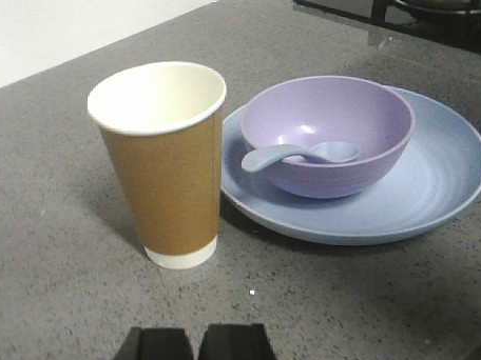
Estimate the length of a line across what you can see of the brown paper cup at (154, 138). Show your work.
True size ~ 14.1 cm
Endpoints: (148, 256), (158, 63)
Apparent size = sqrt((158 - 148)**2 + (256 - 63)**2) = 193 px
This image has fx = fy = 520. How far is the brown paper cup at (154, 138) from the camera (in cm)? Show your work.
Distance = focal length * true size / apparent size = 520 * 14.1 / 193 = 38.0 cm
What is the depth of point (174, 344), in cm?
10.2
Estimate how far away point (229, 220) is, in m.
0.431
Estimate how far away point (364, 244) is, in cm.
37.5
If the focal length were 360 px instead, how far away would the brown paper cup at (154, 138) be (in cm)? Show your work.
Distance = focal length * true size / apparent size = 360 * 14.1 / 193 = 26.3 cm
